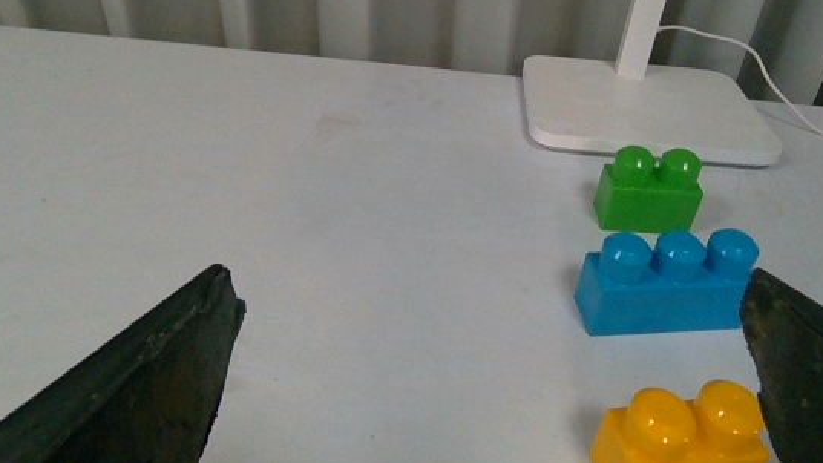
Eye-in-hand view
to reach the yellow block the gripper should move how much each direction in its frame
8 cm right; 15 cm down; 7 cm forward
